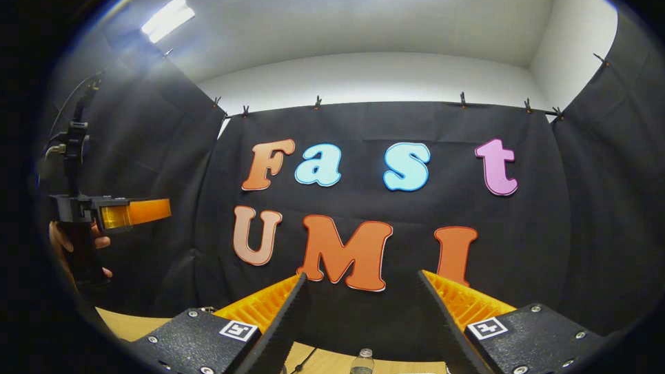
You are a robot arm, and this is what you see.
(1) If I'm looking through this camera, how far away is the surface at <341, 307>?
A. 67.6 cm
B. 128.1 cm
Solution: A. 67.6 cm
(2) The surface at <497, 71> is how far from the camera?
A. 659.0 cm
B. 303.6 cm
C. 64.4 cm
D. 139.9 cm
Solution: D. 139.9 cm
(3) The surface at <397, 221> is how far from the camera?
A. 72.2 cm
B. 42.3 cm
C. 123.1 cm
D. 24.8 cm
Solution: A. 72.2 cm
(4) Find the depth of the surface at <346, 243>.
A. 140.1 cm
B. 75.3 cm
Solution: B. 75.3 cm
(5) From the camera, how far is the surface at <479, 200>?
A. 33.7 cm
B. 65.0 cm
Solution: B. 65.0 cm
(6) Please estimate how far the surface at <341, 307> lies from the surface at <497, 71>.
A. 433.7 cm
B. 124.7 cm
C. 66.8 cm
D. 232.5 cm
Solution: D. 232.5 cm
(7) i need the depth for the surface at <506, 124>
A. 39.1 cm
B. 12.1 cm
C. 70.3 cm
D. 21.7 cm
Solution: C. 70.3 cm
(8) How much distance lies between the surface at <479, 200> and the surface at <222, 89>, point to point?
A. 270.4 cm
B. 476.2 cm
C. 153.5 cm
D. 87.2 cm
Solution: A. 270.4 cm
